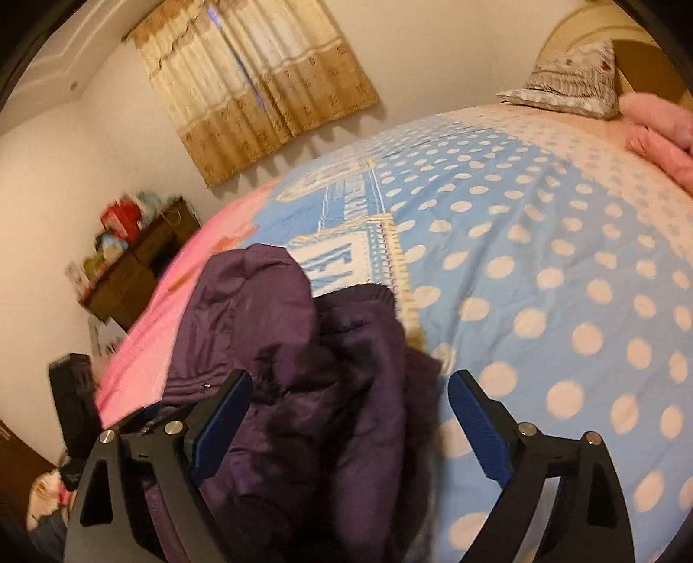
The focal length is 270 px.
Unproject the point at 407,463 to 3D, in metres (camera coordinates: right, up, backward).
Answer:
(0.040, -0.112, -0.157)

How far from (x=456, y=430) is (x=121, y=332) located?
2030mm

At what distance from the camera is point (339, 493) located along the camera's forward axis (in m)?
0.127

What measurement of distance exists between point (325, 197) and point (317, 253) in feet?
0.838

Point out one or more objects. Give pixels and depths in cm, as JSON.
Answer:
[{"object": "dark cabinet", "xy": [143, 260], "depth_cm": 141.9}, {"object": "jacket", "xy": [303, 368], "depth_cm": 14.9}]

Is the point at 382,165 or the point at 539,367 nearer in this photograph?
the point at 539,367

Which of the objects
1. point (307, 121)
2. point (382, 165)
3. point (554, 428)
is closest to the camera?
point (554, 428)

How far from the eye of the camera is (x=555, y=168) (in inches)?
12.99

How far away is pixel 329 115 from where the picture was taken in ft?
5.019

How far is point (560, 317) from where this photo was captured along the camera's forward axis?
177 millimetres

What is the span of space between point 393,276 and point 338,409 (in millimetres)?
184

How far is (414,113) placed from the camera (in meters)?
1.536

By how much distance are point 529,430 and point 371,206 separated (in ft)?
1.480

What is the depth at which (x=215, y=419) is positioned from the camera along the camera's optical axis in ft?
0.237

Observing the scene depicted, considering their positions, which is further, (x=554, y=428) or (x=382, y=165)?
(x=382, y=165)

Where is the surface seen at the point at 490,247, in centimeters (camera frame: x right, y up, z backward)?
(16.0, 6.1, -27.0)

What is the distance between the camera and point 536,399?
14.7 cm

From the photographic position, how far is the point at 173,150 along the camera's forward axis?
5.248 feet
